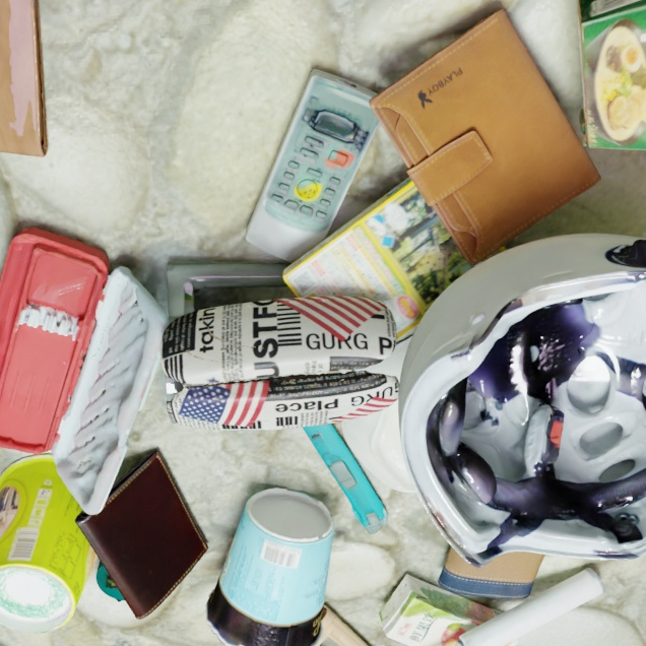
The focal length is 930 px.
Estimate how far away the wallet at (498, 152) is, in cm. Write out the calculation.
Edges: (434, 54), (543, 219)
Real size parallel to the image plane ≈ 13.0 cm
Size in pixels = √((543 − 434)² + (219 − 54)²) = 198 px
Distance = focal length × real size / size in pixels = 930 × 13.0 / 198 = 61.1 cm
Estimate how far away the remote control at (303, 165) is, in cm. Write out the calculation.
Edges: (353, 82), (278, 258)
Real size parallel to the image plane ≈ 13.5 cm
Size in pixels = √((353 − 278)² + (258 − 82)²) = 191 px
Distance = focal length × real size / size in pixels = 930 × 13.5 / 191 = 65.7 cm
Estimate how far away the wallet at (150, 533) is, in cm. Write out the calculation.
Edges: (98, 584), (186, 502)
Real size parallel to the image plane ≈ 10.5 cm
Size in pixels = √((186 − 98)² + (584 − 502)²) = 120 px
Distance = focal length × real size / size in pixels = 930 × 10.5 / 120 = 81.4 cm
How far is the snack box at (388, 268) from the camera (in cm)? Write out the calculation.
Edges: (296, 295), (425, 201)
Real size parallel to the image plane ≈ 11.4 cm
Size in pixels = √((425 − 296)² + (295 − 201)²) = 160 px
Distance = focal length × real size / size in pixels = 930 × 11.4 / 160 = 66.3 cm
